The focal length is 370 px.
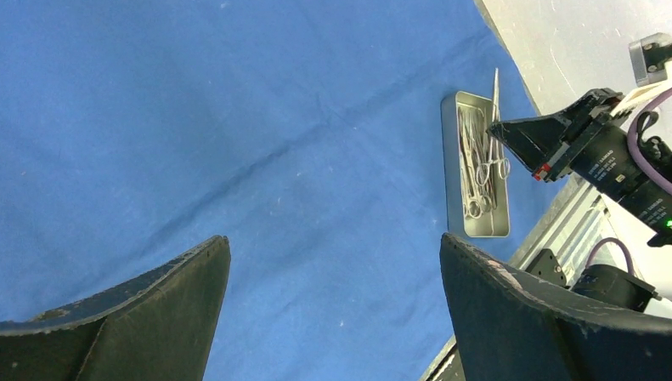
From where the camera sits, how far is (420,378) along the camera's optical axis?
1.404 ft

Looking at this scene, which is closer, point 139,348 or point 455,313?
point 139,348

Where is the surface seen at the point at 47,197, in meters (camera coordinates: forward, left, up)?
(0.291, 0.230, -0.006)

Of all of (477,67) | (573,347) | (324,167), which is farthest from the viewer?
(477,67)

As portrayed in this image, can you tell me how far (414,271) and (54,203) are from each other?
1.203 ft

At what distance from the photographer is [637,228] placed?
2.187ft

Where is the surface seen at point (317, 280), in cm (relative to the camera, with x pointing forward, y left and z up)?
(38.6, 2.0, -9.4)

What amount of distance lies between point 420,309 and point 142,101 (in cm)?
37.6

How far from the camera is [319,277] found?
38.8 centimetres

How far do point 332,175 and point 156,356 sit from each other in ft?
1.10

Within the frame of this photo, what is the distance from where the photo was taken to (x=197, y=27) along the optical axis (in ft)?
1.22

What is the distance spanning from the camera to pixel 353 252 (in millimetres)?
411

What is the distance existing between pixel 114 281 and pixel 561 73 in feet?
2.31

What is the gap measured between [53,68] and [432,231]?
1.393ft

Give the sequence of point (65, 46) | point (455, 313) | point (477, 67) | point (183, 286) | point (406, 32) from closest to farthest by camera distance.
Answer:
point (183, 286) < point (455, 313) < point (65, 46) < point (406, 32) < point (477, 67)

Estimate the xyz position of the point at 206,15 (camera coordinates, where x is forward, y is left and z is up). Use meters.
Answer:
(0.379, 0.133, 0.180)

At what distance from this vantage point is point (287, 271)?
1.222ft

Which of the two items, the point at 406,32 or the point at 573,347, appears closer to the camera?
the point at 573,347

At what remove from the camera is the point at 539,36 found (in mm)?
613

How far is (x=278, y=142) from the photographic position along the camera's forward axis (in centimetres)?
39.2

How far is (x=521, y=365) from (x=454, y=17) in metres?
0.59

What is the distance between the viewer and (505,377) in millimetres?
90

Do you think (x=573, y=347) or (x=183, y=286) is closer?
(x=573, y=347)
